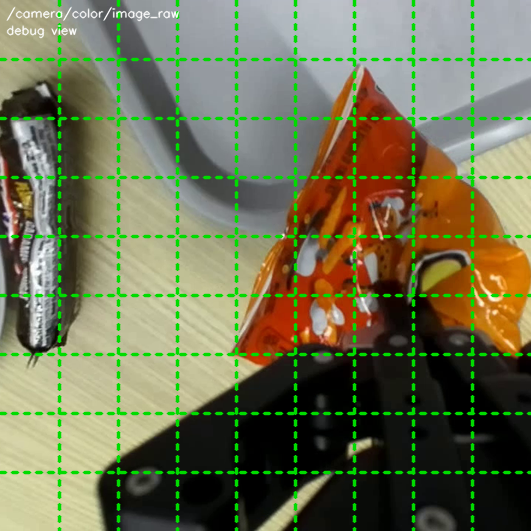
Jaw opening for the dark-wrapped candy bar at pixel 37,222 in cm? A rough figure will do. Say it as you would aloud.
Three centimetres
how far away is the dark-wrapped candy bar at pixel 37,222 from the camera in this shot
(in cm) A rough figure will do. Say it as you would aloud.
Twenty-four centimetres
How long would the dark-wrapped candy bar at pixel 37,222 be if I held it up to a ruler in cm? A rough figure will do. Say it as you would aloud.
Twelve centimetres
